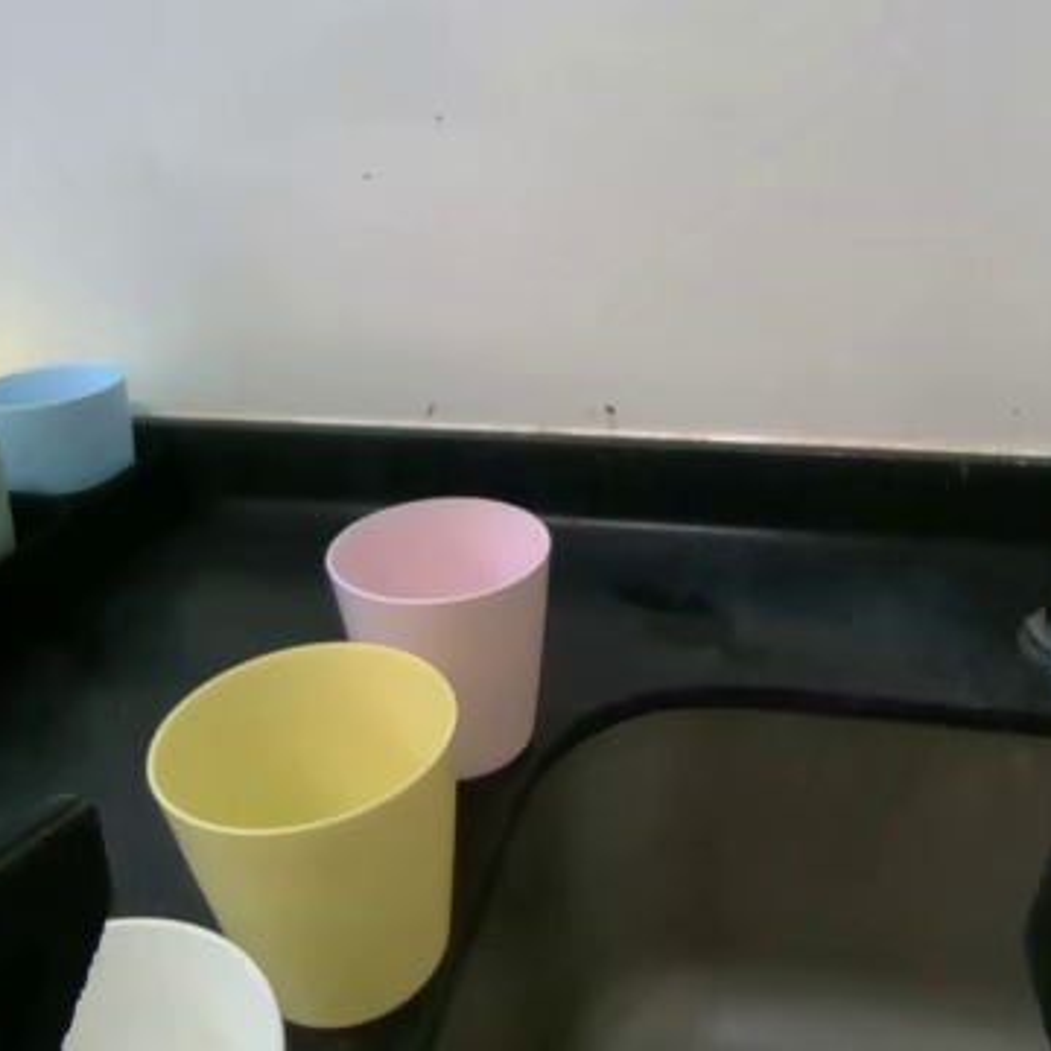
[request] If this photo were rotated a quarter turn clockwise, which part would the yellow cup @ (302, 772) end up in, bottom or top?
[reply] Top
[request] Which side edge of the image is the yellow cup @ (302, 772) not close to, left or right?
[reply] Right
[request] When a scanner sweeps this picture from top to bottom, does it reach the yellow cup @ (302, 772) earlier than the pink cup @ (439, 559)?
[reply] No
